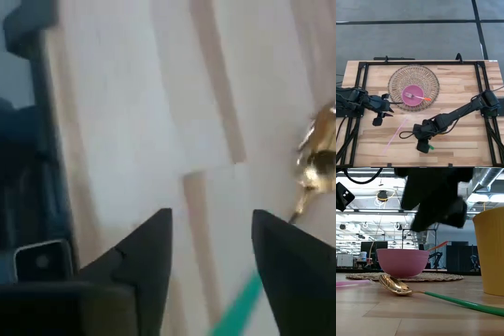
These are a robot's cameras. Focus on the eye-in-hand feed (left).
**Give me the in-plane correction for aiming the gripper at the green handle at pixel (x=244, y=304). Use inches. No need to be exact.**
It needs 1 in to the right and 3 in down.

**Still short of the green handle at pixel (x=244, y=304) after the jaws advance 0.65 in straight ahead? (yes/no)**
yes

